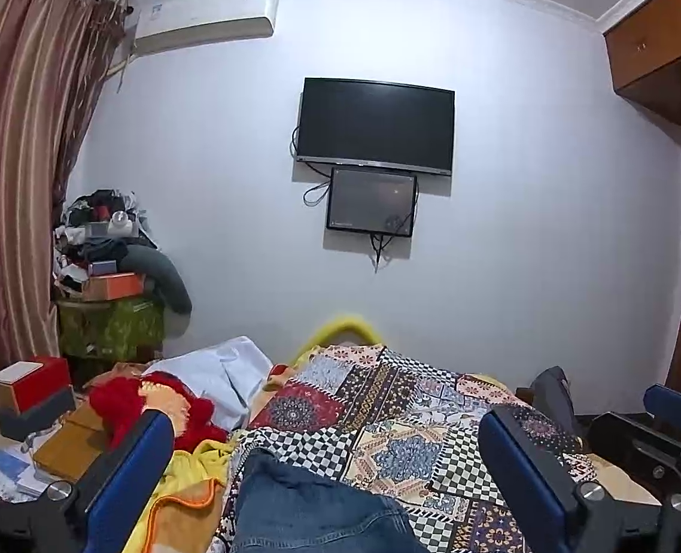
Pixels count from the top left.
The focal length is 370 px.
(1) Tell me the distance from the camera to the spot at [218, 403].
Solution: 0.90 m.
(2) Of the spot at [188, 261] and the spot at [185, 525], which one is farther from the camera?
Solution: The spot at [188, 261].
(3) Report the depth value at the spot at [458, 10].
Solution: 1.59 m.
